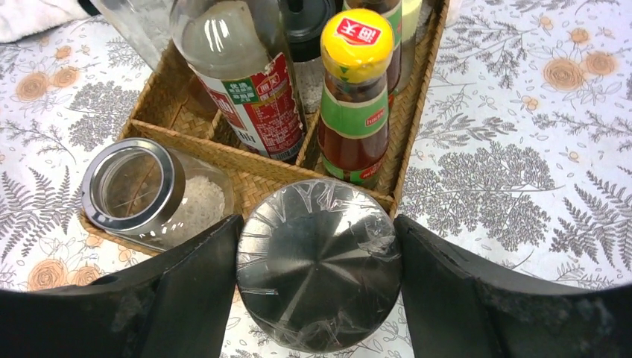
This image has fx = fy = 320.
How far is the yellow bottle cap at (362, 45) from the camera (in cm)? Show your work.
Real size ≈ 3.2 cm
Edge pixels: (320, 45), (393, 45)
Size in pixels = 393 − 320 = 73 px
Distance = focal length × real size ÷ size in pixels = 320 × 3.2 ÷ 73 = 14.0 cm
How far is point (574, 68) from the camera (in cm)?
33.9
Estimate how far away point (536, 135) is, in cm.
32.0
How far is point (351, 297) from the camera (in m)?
0.118
